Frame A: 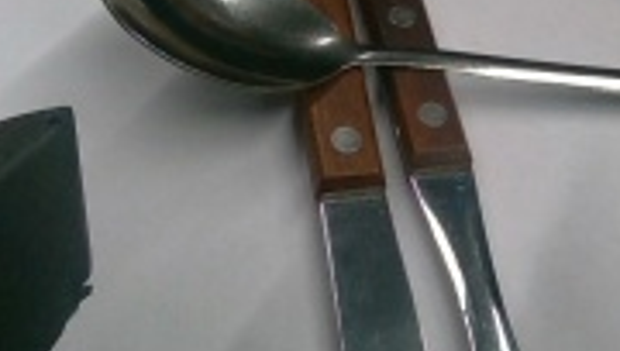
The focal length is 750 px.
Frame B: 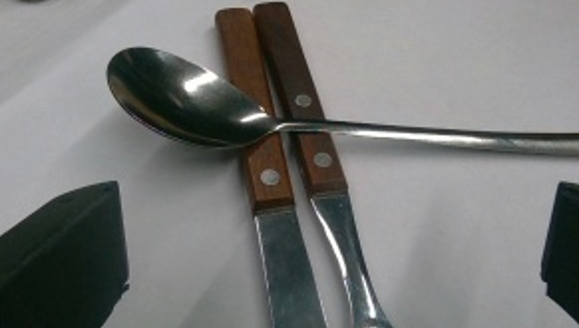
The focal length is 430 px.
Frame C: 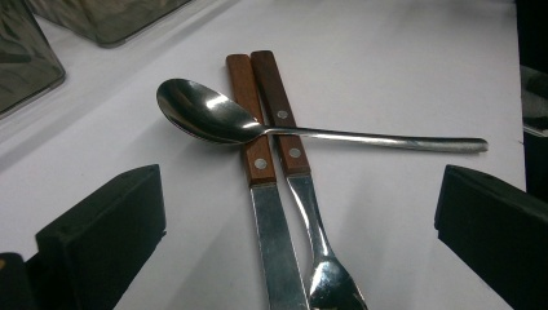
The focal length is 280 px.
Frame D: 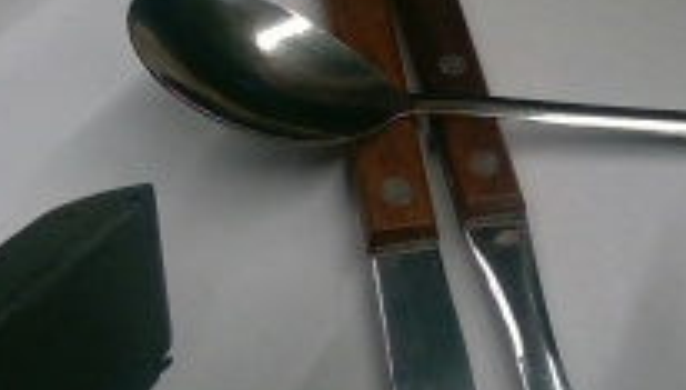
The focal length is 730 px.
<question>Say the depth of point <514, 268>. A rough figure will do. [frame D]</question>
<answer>Maybe 5 in.</answer>
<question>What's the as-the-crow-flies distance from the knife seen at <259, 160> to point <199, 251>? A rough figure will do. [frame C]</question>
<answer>2 in</answer>
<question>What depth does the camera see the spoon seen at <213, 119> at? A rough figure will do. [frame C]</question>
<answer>Depth: 5 in.</answer>
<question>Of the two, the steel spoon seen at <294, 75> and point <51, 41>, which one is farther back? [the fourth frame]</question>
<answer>Point <51, 41>.</answer>
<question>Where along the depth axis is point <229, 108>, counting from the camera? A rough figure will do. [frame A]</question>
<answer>Approximately 6 in.</answer>
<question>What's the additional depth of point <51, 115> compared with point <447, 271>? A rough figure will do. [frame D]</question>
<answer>I'd say 1 in.</answer>
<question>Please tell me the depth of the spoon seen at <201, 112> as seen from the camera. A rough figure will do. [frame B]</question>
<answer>I'd say 5 in.</answer>
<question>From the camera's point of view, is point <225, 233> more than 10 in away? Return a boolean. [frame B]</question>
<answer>False</answer>
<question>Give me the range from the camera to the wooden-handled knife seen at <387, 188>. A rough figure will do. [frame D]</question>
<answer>Roughly 5 in.</answer>
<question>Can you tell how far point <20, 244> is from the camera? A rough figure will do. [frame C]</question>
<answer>That's 4 in.</answer>
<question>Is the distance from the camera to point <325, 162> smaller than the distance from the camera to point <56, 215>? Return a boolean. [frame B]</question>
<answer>False</answer>
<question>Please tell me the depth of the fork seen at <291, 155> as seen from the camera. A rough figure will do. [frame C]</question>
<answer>That's 6 in.</answer>
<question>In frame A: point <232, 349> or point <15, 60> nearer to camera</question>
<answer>Going with point <232, 349>.</answer>
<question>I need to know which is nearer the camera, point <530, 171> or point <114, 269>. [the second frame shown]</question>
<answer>Point <114, 269>, I think.</answer>
